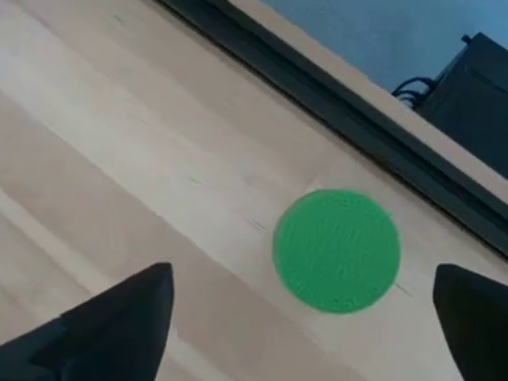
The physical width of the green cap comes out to 45 mm.
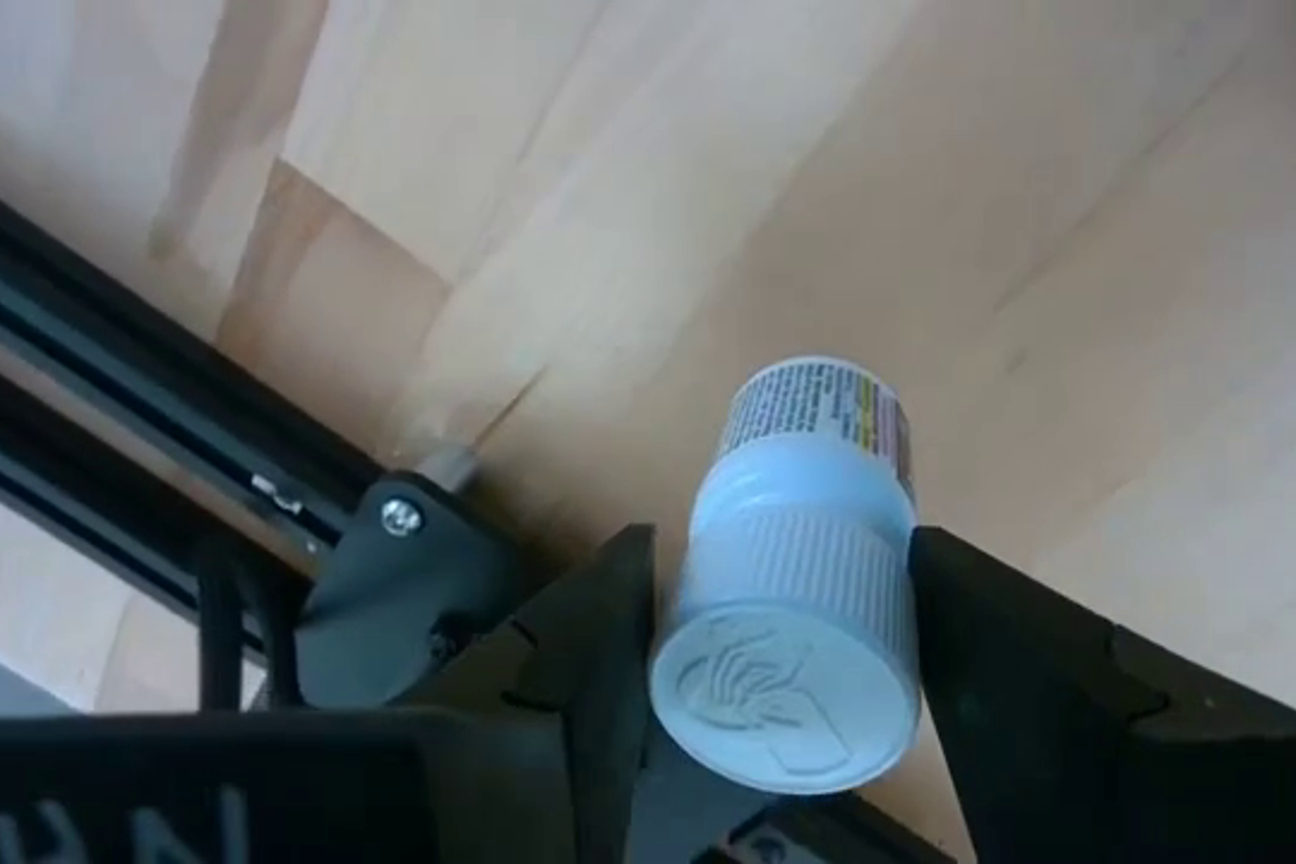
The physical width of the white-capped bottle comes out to 29 mm.
